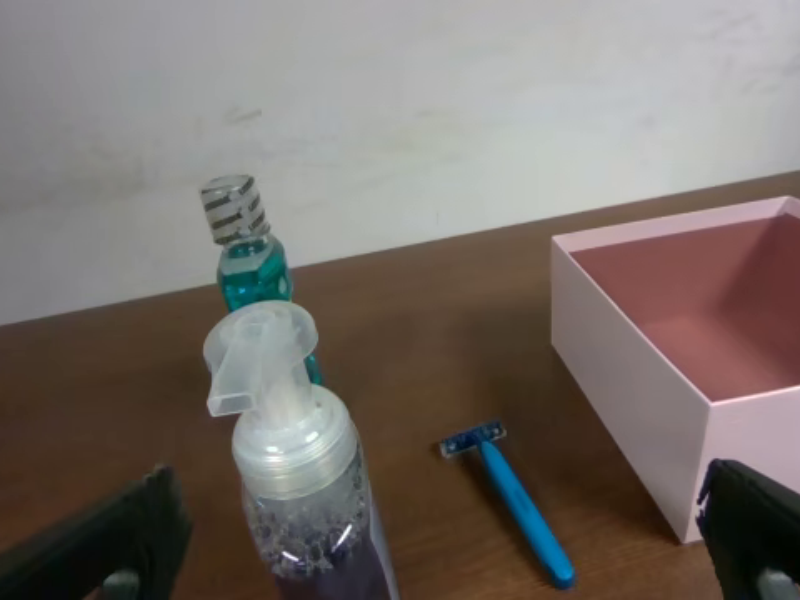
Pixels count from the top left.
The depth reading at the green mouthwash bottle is 0.305 m.
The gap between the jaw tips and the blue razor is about 0.250 m.
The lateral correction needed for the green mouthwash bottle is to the left.
